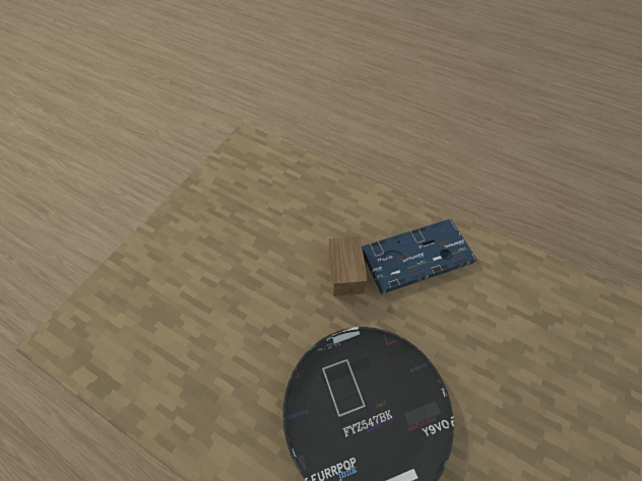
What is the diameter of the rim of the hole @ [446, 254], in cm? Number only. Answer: 1.9
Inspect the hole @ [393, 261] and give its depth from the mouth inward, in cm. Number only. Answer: 0.3
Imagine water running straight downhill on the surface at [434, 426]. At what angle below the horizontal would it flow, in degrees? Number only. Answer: 24
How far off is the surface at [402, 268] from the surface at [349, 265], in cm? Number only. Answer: 8.9
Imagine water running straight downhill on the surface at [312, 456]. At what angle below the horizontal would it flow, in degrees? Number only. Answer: 22
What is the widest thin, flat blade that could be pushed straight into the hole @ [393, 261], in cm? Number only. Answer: 3.9
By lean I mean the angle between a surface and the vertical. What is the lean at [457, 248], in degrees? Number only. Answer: 90
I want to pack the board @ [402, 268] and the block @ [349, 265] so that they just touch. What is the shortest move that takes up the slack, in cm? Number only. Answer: 0.6
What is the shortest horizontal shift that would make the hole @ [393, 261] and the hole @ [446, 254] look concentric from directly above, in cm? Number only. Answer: 8.1
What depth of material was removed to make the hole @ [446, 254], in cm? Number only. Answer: 0.9
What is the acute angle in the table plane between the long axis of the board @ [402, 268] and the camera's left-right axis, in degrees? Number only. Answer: 19
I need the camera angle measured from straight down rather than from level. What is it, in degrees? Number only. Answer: 31
